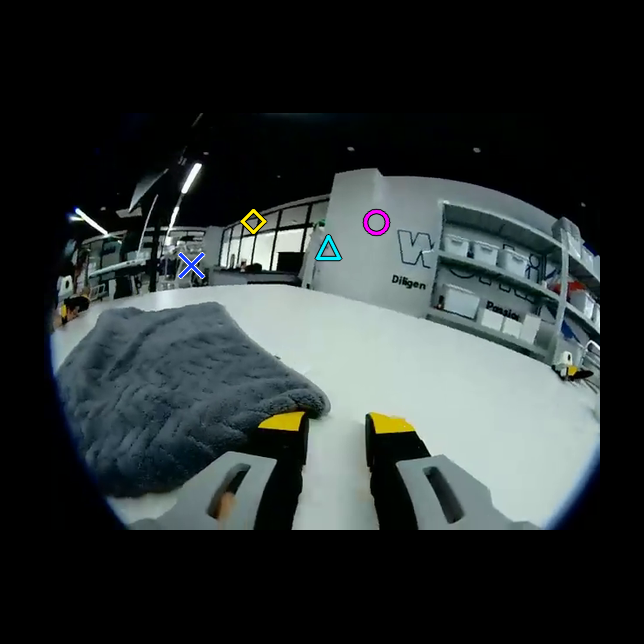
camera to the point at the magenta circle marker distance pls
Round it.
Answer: 2.2m.
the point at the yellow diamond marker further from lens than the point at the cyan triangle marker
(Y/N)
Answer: Y.
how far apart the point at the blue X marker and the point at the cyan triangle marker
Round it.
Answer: 2.2m.
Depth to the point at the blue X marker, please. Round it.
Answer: 2.1m.
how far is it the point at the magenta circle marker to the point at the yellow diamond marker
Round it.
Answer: 4.4m.
